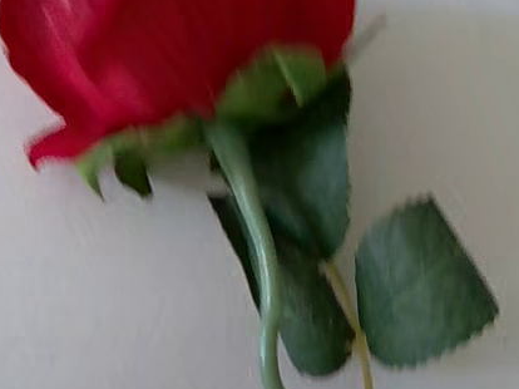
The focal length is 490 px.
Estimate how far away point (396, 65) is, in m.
0.161
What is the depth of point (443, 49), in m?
0.166
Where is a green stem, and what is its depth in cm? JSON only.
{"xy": [230, 148], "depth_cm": 10.9}
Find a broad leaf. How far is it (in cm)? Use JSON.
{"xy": [414, 287], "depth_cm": 10.7}
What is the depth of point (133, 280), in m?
0.129
